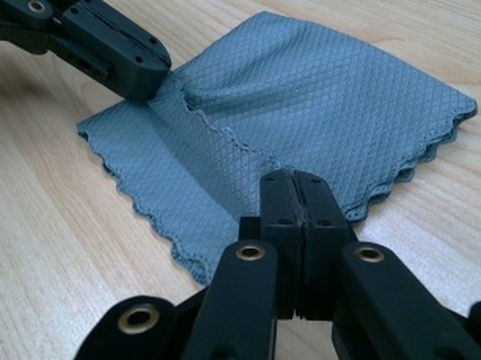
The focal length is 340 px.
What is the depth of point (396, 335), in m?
0.049
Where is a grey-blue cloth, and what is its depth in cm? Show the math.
Position in the image: (293, 98)
Opposite edges: (147, 217), (399, 60)
Size in the image = sqrt((399 - 147)**2 + (217 - 60)**2) = 297 px
Physical size ~ 11.7 cm
Distance from the camera = focal length * physical size / size in the image = 340 * 11.7 / 297 = 13.4 cm
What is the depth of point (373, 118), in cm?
12.5
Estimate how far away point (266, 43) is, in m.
0.161
